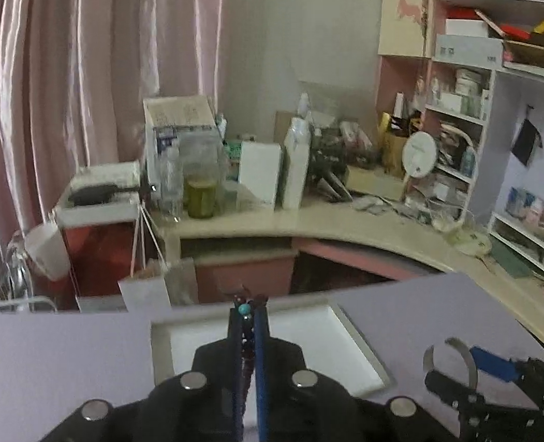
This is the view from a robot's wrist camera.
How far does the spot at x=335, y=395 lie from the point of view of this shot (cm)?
7.4cm
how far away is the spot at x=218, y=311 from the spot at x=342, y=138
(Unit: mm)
885mm
